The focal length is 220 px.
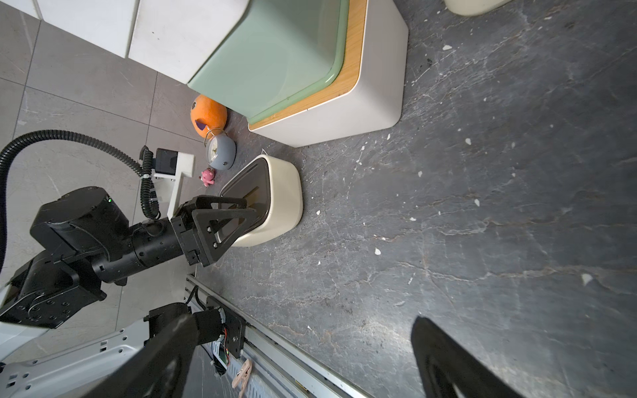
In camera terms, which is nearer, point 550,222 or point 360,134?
point 550,222

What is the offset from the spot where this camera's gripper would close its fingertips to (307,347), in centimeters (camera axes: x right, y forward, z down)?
(0.0, 23.7, 15.4)

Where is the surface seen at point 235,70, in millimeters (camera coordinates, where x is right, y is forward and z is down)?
(-73, 229, -123)

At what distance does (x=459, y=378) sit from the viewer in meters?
0.070

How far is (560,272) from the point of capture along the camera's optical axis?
0.166 meters

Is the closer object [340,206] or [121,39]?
[121,39]

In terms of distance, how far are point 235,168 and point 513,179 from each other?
0.549 metres

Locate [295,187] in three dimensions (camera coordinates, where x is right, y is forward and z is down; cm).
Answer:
(-2.0, 36.9, -1.8)

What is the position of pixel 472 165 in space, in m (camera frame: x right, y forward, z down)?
(0.159, 0.213, -0.030)

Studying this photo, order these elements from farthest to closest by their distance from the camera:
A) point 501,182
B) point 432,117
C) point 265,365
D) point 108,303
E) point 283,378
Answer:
point 108,303 → point 265,365 → point 283,378 → point 432,117 → point 501,182

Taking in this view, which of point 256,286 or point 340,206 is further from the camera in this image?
point 256,286

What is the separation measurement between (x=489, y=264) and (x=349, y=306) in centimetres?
16.1

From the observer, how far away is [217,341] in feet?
1.685

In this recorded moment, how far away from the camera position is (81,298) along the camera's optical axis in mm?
268

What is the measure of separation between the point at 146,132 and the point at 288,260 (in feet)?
2.122

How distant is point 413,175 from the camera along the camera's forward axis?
0.251 metres

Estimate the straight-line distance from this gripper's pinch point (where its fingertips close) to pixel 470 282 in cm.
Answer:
18.5

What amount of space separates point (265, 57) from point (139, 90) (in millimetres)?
722

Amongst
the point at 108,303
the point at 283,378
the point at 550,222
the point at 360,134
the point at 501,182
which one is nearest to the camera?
the point at 550,222

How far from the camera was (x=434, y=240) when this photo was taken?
9.00 inches

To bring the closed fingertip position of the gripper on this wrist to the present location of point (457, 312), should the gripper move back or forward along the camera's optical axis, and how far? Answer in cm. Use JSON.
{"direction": "forward", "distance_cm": 11.2}

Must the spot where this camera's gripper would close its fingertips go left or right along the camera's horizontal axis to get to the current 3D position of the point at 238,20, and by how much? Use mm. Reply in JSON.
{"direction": "left", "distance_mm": 54}

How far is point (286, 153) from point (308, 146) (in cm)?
6.1

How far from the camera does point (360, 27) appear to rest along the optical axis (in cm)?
21.0

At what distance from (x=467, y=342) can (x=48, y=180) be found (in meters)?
0.892

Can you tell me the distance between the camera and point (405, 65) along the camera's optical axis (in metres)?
0.273

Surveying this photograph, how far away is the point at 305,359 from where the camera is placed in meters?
0.332
